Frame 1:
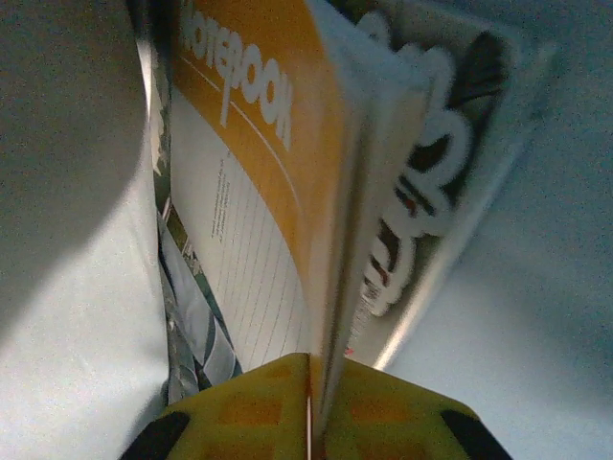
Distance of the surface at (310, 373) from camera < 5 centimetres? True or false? False.
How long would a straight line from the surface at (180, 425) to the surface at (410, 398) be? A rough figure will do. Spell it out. Four centimetres.
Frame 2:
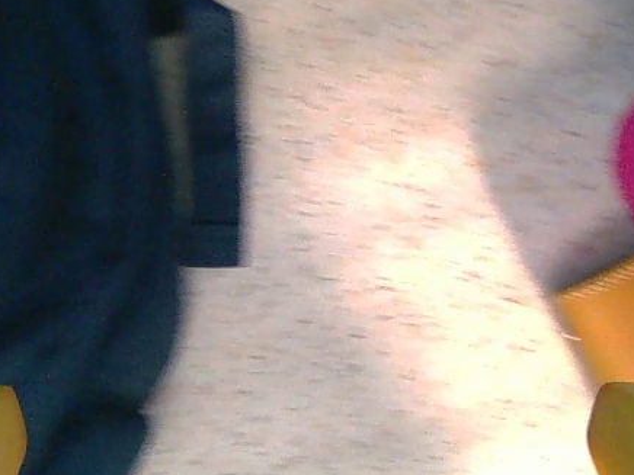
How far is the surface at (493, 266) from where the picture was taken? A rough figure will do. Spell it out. Twenty-three centimetres.
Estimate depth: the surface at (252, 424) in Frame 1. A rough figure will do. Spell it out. Six centimetres.
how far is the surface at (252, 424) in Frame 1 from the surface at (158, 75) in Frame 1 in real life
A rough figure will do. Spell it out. Sixteen centimetres.
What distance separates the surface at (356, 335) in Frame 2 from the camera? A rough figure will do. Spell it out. Twenty-three centimetres.
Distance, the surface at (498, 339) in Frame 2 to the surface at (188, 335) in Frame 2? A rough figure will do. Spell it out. Twelve centimetres.
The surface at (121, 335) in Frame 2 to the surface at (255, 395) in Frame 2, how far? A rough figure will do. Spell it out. Seven centimetres.
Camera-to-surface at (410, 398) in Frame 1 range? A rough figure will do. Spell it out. Seven centimetres.
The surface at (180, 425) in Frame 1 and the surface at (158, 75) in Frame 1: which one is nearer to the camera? The surface at (180, 425) in Frame 1.
